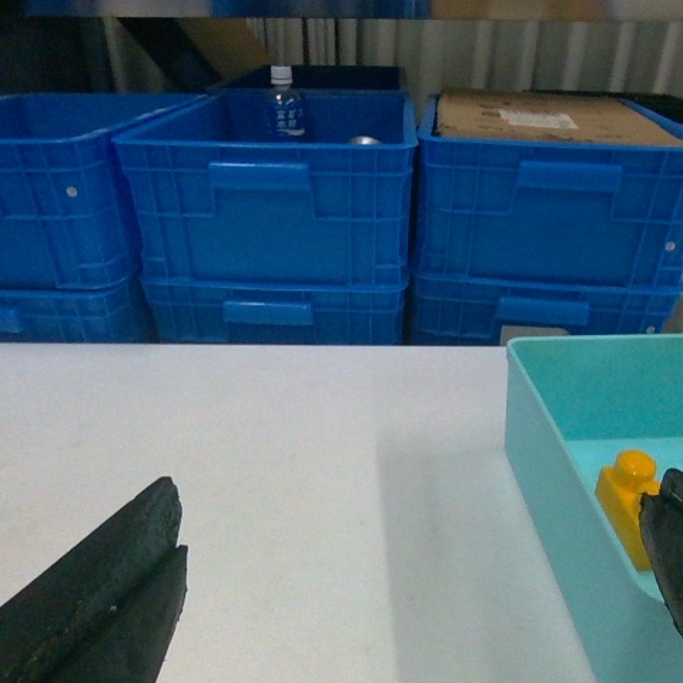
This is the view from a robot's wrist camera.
[request] Tell me whether the blue box at (541, 425) is left or right of the end effector.
[reply] right
[request] How far forward, along the gripper's axis, is the blue box at (541, 425) from the tips of the jaws, in cm?
[reply] 22.6
